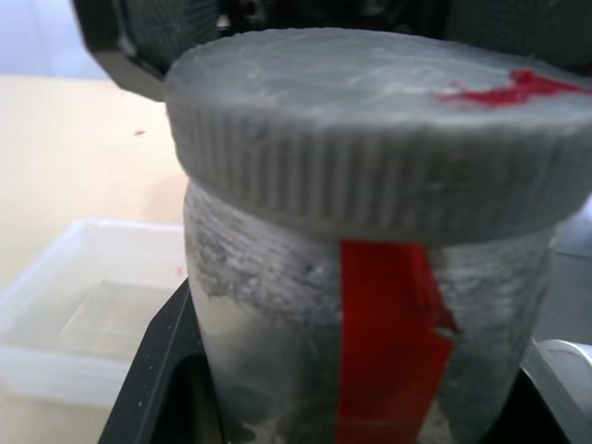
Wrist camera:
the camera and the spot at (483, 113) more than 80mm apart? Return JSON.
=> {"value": false}
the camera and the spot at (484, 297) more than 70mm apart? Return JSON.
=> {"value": false}
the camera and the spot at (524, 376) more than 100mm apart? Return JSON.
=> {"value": false}
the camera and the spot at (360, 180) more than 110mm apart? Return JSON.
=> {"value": false}
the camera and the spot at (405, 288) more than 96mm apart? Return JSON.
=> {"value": false}
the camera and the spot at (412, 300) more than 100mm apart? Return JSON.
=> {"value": false}
